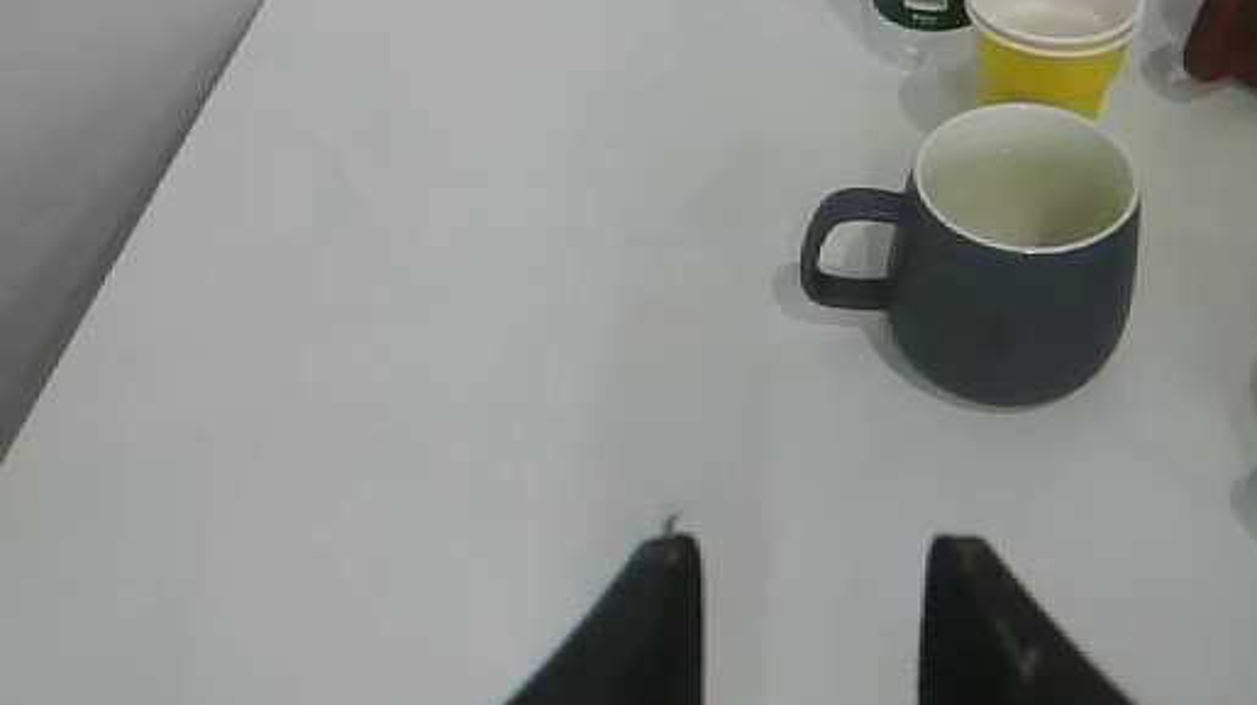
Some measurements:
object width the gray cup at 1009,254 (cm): 9.4
